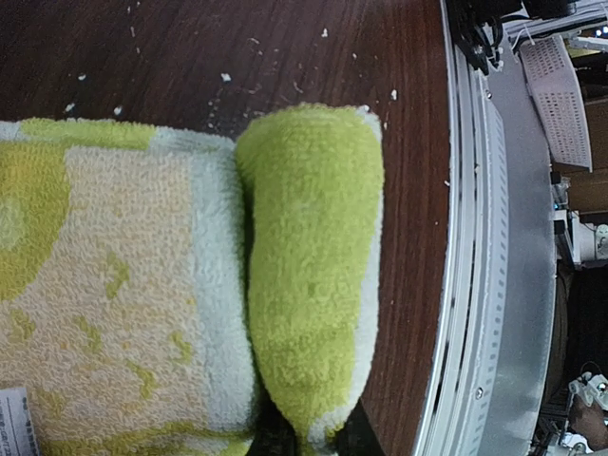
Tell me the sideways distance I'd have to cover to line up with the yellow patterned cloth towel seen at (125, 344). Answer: Left by 4.1cm
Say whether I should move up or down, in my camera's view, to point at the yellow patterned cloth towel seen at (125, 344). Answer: Up
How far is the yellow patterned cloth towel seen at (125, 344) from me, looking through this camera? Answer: 5.8cm
